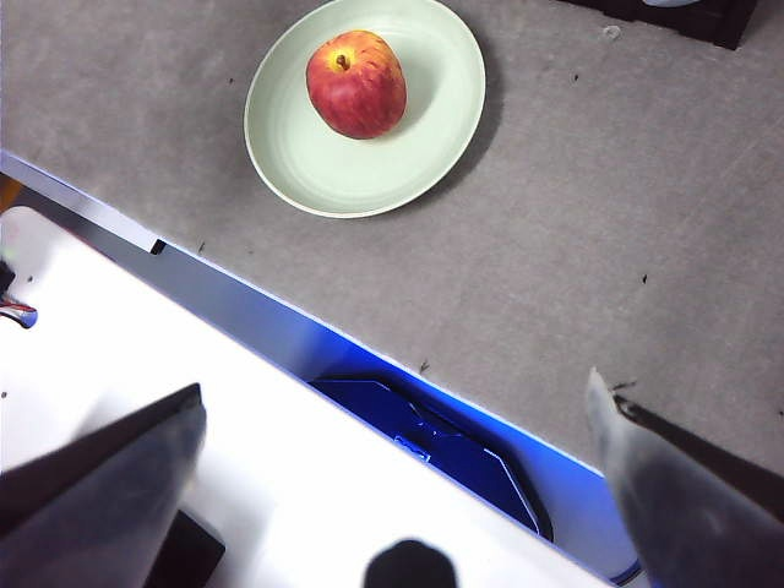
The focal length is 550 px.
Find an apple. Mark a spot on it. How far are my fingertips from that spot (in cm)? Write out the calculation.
Where the fingertips would meet: pixel (401, 398), depth ~ 13.4 cm
Apple: pixel (355, 80), depth ~ 38.6 cm
Ahead = object depth - fingertip depth = 38.6 - 13.4 = 25.2 cm
Right of the fingertips ~ -3.2 cm
Down from the fingertips ~ -17.4 cm
Straight-line distance = sqrt(ahead**2 + right**2 + down**2) = sqrt(25.2**2 + (-3.2)**2 + (-17.4)**2) = 30.8 cm
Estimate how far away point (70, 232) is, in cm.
51.3
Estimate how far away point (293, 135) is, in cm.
47.0
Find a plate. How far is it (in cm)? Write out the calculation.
Pixel: (331, 174)
Edge pixels: (245, 109), (482, 109)
Size in pixels = 482 - 245 = 237 px
Real size ~ 19.5 cm
Distance = focal length * real size / size in pixels = 550 * 19.5 / 237 = 45.3 cm
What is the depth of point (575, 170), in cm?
40.7
